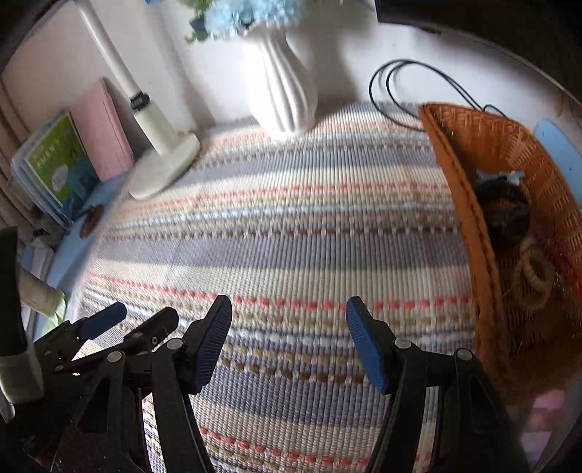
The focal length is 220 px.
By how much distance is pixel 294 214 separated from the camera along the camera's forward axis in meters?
0.22

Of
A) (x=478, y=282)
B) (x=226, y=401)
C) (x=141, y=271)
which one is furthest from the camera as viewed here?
(x=141, y=271)

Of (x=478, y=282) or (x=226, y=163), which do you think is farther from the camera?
(x=226, y=163)

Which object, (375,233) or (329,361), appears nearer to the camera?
(329,361)

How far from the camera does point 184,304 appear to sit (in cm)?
19.4

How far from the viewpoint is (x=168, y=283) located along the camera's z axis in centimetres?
21.2

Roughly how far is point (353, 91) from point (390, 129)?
10.7 cm

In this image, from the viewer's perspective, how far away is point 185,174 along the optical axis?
12.29 inches

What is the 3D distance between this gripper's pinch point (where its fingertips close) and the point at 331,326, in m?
0.05

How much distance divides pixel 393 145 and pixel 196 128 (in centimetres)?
37.9

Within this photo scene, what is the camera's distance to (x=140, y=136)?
1.313ft

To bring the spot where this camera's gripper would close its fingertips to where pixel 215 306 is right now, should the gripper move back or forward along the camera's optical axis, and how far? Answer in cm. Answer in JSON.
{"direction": "back", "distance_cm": 2.7}

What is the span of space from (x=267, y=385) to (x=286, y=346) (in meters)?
0.04

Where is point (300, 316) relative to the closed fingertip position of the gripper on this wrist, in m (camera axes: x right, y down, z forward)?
(0.007, 0.022, 0.037)

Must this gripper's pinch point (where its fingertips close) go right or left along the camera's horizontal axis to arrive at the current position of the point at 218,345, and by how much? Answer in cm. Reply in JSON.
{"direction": "left", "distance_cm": 3.4}

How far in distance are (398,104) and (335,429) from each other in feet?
1.40

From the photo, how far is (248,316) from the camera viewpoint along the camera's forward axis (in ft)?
0.58

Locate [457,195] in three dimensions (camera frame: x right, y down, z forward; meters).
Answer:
(0.115, -0.032, 0.120)

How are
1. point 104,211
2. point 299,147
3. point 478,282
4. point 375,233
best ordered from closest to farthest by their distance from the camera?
point 478,282, point 375,233, point 299,147, point 104,211

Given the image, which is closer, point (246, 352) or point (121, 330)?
point (246, 352)

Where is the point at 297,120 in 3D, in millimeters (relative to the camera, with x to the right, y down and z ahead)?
(9, -158, 261)

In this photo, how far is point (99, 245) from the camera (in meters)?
0.29

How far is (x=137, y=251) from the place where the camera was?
0.25m

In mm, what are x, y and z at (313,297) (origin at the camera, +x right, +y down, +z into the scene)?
(18, 44, 173)

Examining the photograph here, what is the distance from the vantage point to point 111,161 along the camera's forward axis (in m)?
0.39

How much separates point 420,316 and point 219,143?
0.36 meters

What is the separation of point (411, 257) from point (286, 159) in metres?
0.19
